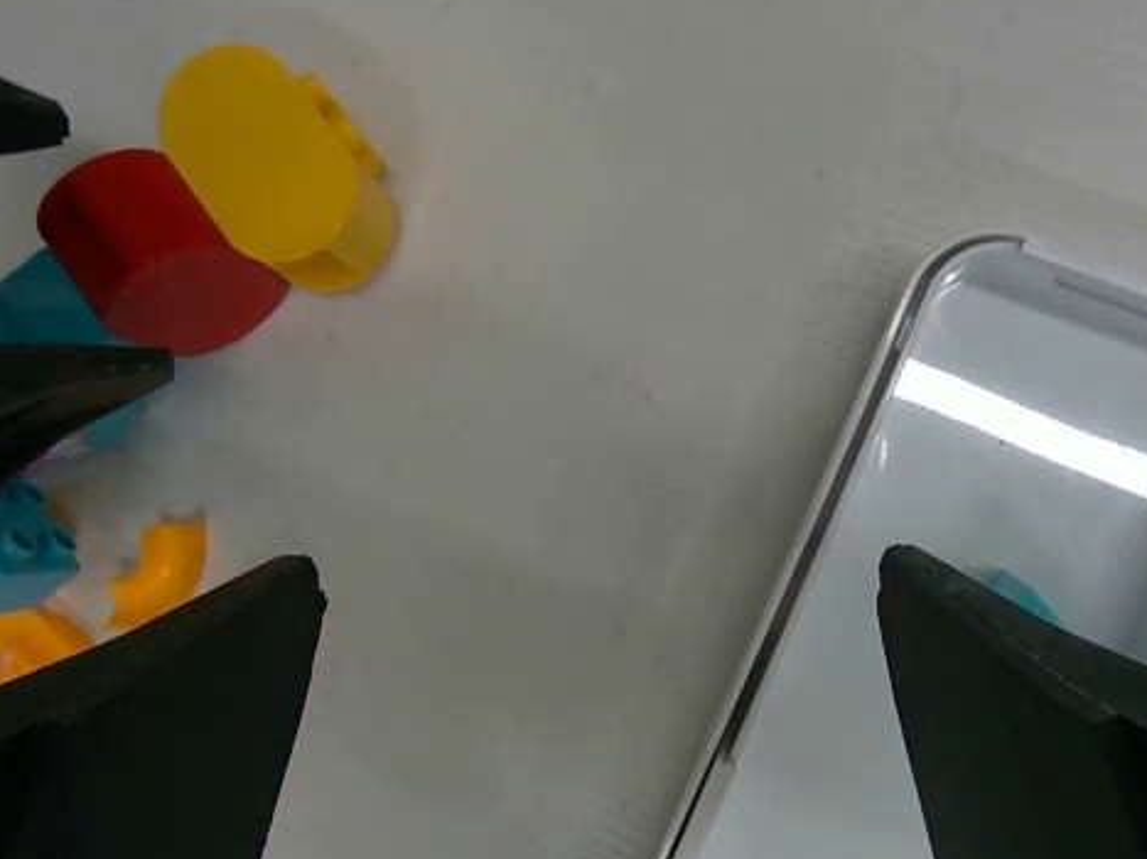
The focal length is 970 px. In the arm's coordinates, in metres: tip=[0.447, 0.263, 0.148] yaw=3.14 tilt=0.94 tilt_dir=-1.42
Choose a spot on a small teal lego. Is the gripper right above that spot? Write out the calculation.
Small teal lego: at (1, 560)
Spot straight below the gripper: (703, 539)
Gap right in the picture ≈ -0.170 m
Gap up in the picture ≈ -0.002 m
Picture right, in the arm's axes = (cos(yaw), sin(yaw)) = (cos(3.14), sin(3.14)) = (-1.000, 0.002)
Picture up, in the arm's axes = (-sin(yaw), cos(yaw)) = (-0.002, -1.000)
Move = gap right × picture right + gap up × picture up = -0.170 × (-1.000, 0.002) + (-0.002) × (-0.002, -1.000) = (0.170, 0.002) m
Target = tip + move = (0.447, 0.263) + (0.170, 0.002) = (0.617, 0.265) m
Distance to move = √(0.170² + 0.002²) = 0.170 m
Lined up (within 0.02 m)? 0.170 ≥ 0.02, so no
